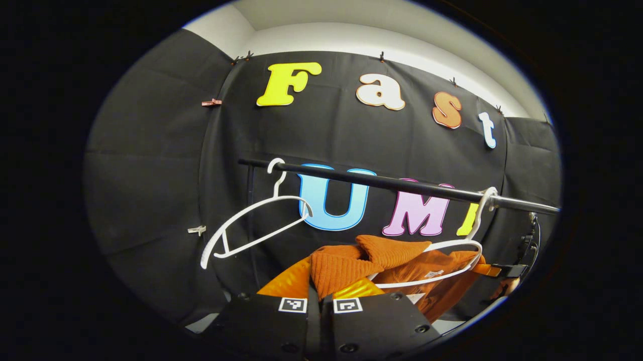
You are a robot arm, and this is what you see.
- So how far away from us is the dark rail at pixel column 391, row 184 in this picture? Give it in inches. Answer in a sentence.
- Relative to the camera, the dark rail at pixel column 391, row 184 sits at a depth of 8.4 in.
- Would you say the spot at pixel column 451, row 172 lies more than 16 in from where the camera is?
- yep
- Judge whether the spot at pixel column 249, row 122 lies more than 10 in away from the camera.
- yep
